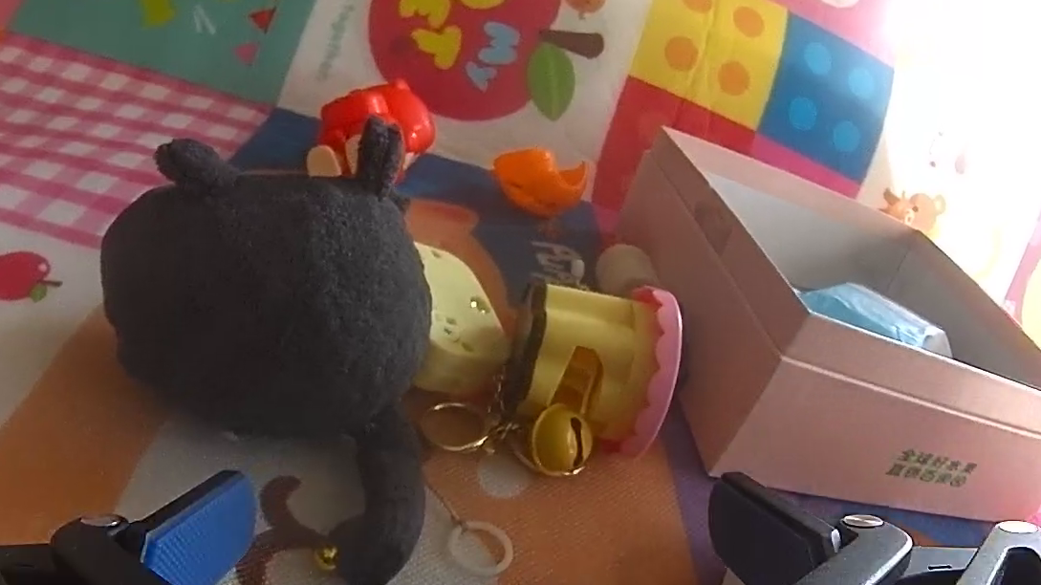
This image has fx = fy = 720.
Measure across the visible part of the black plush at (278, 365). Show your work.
Actual size ≈ 7.6 cm
Edges: (136, 380), (426, 350)
Size in the image = √((426 − 136)² + (380 − 350)²) = 292 px
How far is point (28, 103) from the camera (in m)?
0.328
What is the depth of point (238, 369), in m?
0.163
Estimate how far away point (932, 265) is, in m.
0.369
